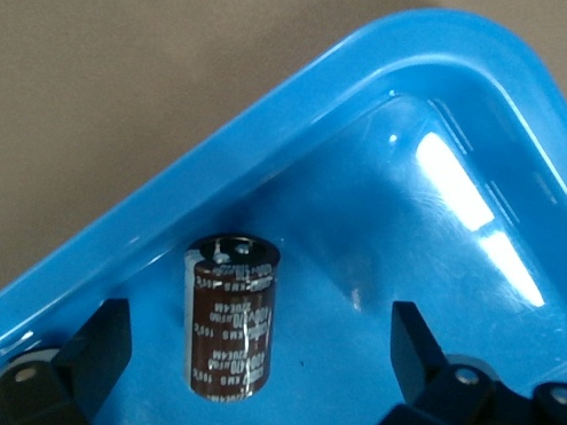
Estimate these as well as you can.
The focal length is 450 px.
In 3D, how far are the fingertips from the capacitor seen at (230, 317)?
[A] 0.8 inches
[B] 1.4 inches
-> B
